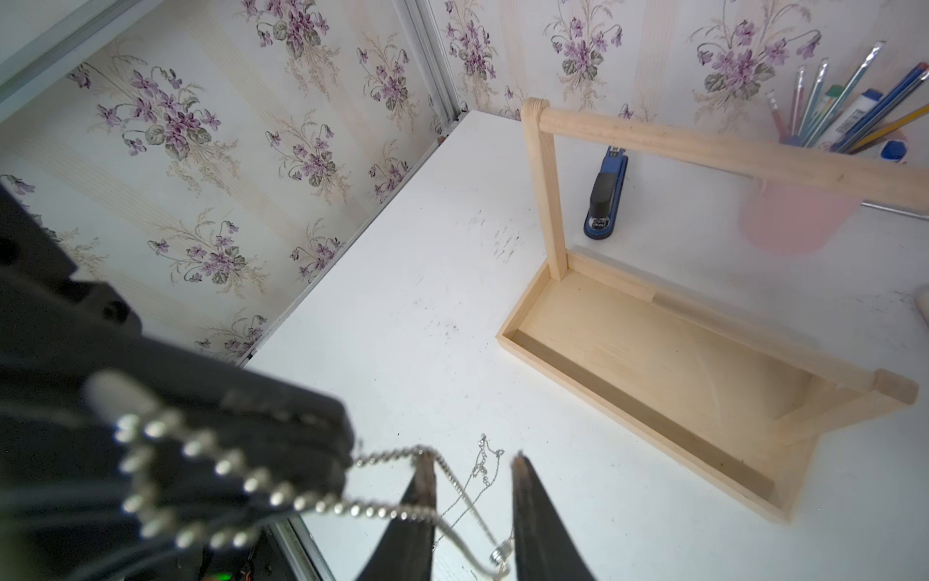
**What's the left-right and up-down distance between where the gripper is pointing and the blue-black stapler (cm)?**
right 19.0 centimetres; up 0.4 centimetres

